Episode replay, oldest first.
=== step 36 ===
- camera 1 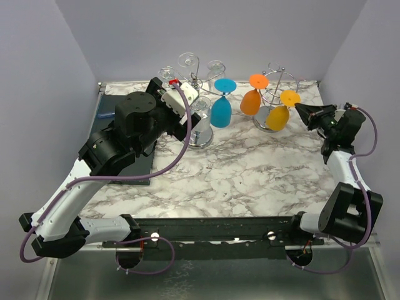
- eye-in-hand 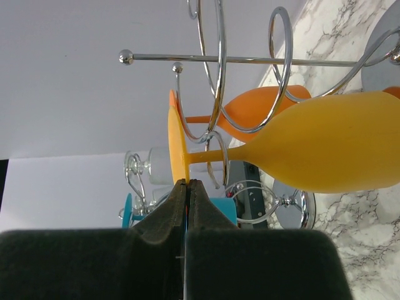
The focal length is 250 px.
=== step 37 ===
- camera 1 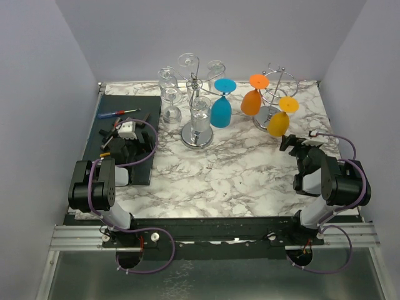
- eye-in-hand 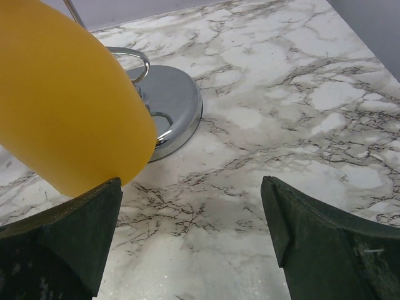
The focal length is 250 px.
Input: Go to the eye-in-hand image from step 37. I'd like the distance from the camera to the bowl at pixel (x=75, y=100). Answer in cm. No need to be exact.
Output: That's 11 cm.
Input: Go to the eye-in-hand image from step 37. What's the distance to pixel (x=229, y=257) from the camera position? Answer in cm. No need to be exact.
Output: 19 cm or so.
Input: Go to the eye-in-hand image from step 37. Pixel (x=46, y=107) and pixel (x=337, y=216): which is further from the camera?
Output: Pixel (x=46, y=107) sits farther back.
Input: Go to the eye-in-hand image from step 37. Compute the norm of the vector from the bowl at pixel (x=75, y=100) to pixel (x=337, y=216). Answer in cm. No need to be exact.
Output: approx 12 cm
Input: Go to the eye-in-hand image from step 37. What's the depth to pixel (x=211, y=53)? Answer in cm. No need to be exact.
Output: Its depth is about 35 cm.
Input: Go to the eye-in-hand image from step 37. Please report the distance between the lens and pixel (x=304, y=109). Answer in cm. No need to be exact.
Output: I'd estimate 26 cm.
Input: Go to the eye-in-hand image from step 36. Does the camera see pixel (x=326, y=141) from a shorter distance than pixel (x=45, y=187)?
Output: yes
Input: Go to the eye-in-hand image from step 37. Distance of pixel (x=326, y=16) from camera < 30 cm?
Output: no
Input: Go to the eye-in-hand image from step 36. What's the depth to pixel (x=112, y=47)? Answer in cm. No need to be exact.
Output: 54 cm or so.
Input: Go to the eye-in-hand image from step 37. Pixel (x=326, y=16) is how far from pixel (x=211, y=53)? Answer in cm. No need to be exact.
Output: About 18 cm, straight-line.
